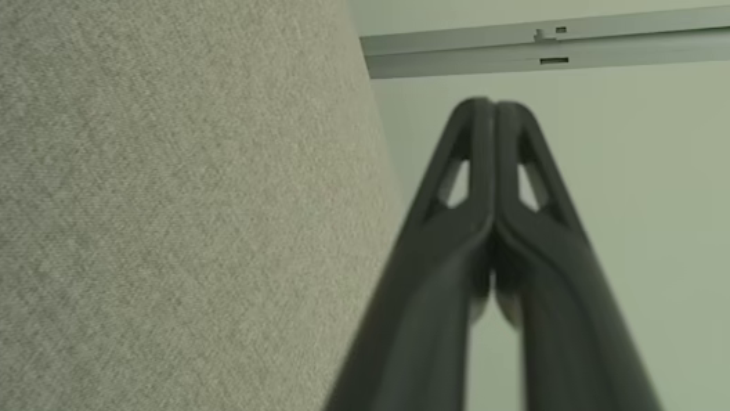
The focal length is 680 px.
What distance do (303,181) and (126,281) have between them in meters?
0.125

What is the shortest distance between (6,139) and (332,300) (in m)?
0.211

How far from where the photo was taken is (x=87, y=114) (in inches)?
7.85

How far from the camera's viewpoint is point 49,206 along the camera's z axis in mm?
189

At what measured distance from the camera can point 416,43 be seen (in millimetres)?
760

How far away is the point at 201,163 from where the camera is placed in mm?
252

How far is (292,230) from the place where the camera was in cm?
32.3

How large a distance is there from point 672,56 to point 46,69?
670mm

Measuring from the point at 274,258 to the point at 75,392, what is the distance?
11.3 centimetres

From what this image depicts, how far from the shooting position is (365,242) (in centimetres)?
41.7

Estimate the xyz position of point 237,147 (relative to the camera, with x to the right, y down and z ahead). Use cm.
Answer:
(-4.9, -2.3, 27.4)

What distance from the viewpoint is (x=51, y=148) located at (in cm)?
18.8

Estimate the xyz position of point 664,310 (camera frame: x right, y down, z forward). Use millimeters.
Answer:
(432, 156, 972)

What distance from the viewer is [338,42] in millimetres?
385

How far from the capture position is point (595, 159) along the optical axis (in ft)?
2.654

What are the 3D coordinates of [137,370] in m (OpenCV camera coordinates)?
(-0.067, 0.048, 0.225)

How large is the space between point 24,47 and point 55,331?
0.239 feet
